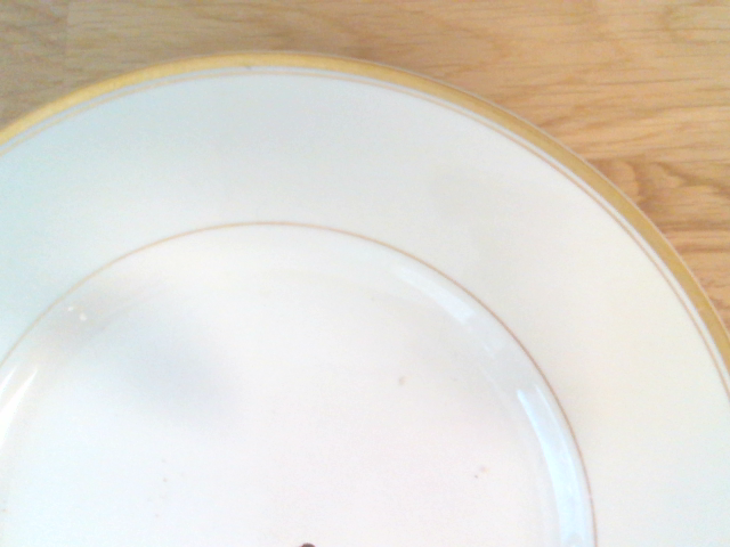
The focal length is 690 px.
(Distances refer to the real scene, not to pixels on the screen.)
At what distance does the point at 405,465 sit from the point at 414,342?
0.032m

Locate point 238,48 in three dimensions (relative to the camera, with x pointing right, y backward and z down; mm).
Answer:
(-36, -198, -62)

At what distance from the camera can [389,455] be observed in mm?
183

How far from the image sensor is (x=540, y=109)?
0.194m

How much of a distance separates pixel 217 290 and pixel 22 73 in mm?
86

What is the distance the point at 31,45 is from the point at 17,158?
44 mm

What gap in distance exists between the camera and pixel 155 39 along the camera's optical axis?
0.201 m

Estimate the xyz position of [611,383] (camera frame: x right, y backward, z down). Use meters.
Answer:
(0.061, -0.172, 0.029)

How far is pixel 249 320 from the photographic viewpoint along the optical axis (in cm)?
18.6

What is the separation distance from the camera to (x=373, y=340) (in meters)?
0.185

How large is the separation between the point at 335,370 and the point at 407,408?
2.2 cm

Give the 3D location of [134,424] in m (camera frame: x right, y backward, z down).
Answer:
(-0.062, -0.185, 0.042)

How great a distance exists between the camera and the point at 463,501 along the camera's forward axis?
0.182m

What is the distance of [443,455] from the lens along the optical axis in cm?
18.3

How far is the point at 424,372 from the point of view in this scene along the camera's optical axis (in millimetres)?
184

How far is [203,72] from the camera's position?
17.5cm

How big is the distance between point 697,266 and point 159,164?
0.147 metres

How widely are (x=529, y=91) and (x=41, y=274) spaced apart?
0.141 m
